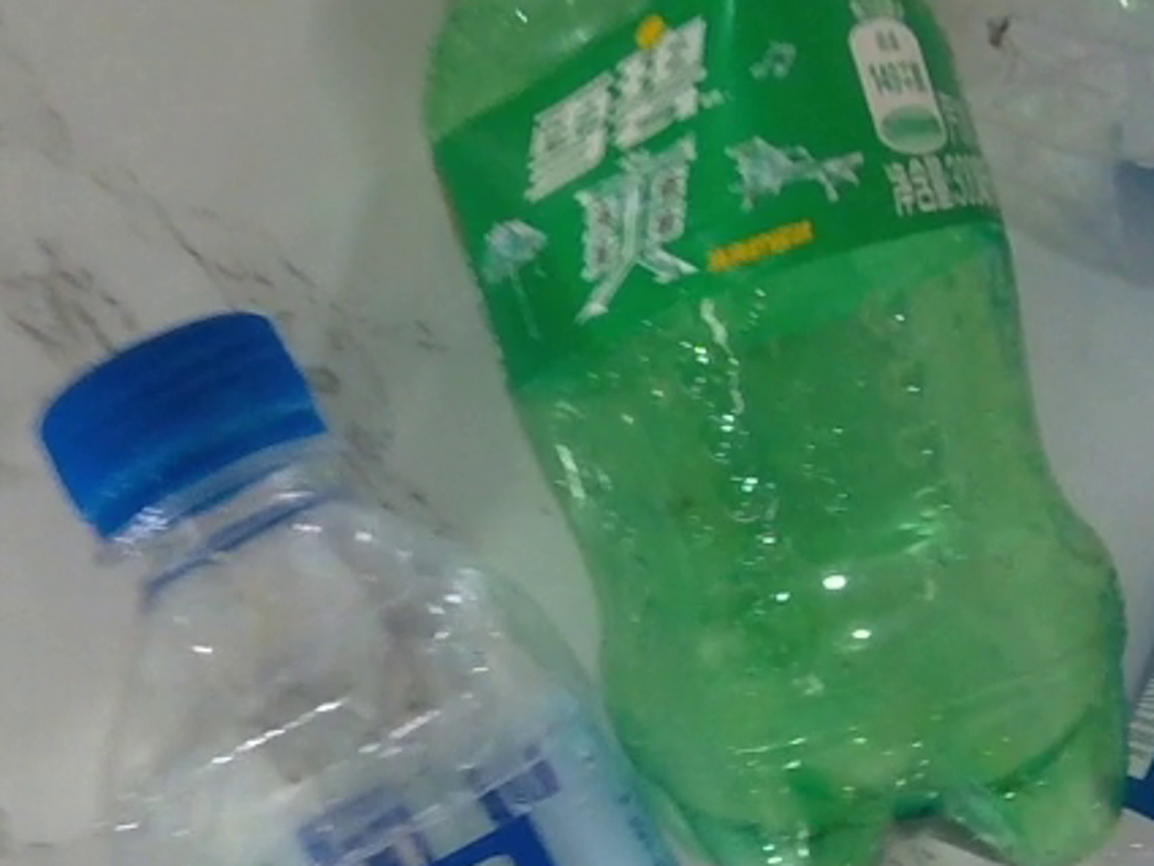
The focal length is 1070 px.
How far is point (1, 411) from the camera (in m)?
0.159
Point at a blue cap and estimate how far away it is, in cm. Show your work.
Pixel: (210, 394)
Edges: (57, 473), (291, 359)
Size in the image = √((291 − 57)² + (473 − 359)²) = 260 px
True size ≈ 3.0 cm
Distance = focal length × true size ÷ size in the image = 1070 × 3.0 ÷ 260 = 12.3 cm
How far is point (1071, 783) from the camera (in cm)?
10.7
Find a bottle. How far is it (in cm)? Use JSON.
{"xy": [715, 177], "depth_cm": 10.4}
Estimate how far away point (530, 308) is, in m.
0.119
